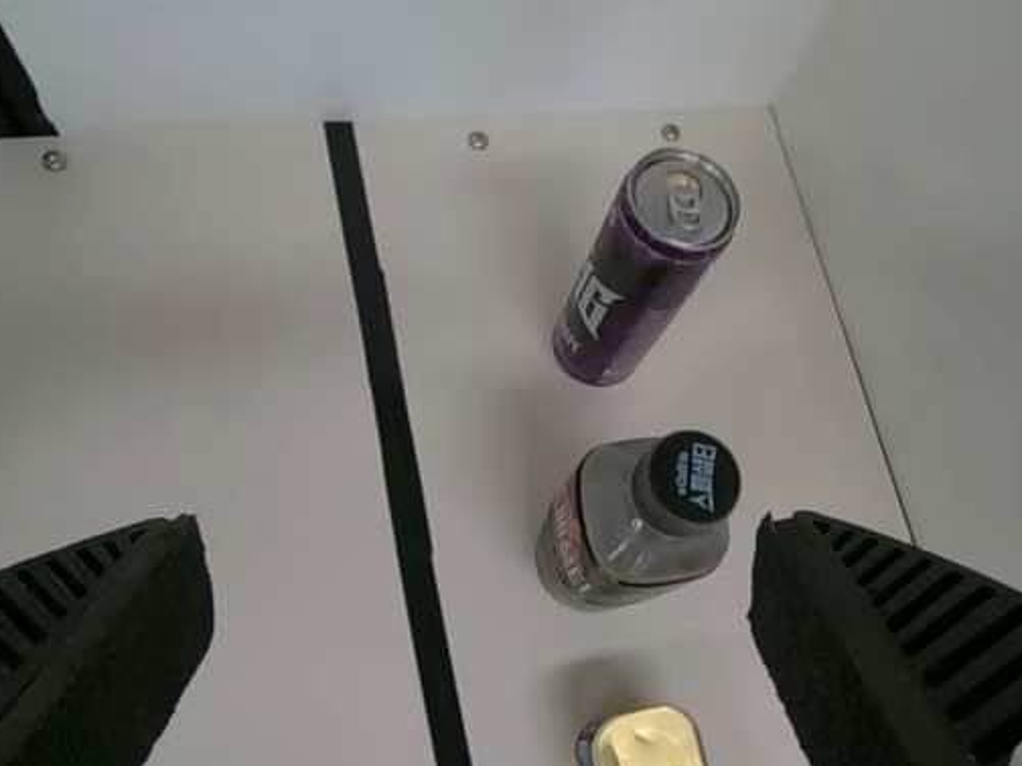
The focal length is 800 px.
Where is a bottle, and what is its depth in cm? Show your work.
Pixel: (633, 527)
Endpoints: (625, 442), (651, 596)
Apparent size = sqrt((651 - 625)^2 + (596 - 442)^2) = 156 px
True size: about 6.8 cm
Depth = focal length * true size / apparent size = 800 * 6.8 / 156 = 34.9 cm
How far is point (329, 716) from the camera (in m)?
0.410
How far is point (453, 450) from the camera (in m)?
0.464
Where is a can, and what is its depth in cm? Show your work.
Pixel: (674, 211)
Endpoints: (596, 238), (686, 298)
Apparent size = sqrt((686 - 596)^2 + (298 - 238)^2) = 108 px
True size: about 5.2 cm
Depth = focal length * true size / apparent size = 800 * 5.2 / 108 = 38.5 cm
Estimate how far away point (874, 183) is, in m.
0.500
